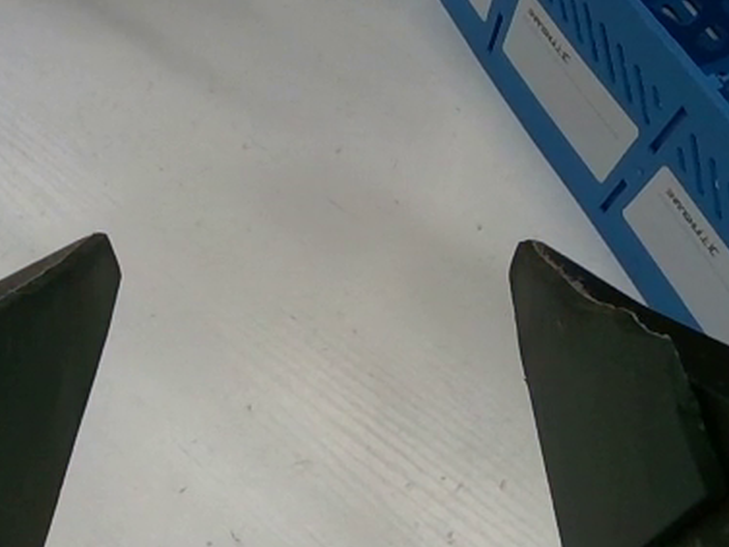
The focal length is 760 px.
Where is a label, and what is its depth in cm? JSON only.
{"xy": [561, 80], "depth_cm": 35.1}
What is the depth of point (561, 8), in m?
0.33
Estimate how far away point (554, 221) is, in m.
0.38
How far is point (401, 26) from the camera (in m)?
0.43
